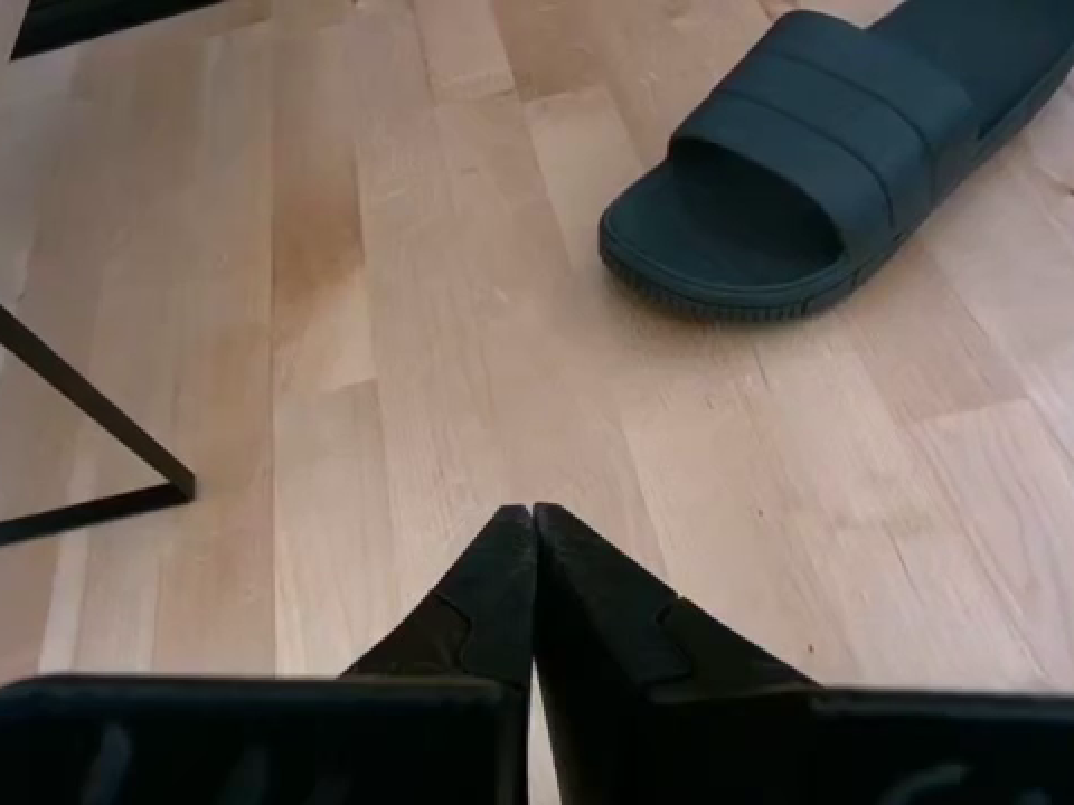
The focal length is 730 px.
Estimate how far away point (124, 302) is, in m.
0.364
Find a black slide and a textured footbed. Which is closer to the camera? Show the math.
Black slide: at (853, 119), depth: about 26.1 cm
Textured footbed: at (710, 220), depth: about 29.0 cm
Comparison: 26.1 < 29.0
Closer: black slide
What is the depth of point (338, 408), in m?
0.306
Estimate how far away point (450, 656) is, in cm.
6.2
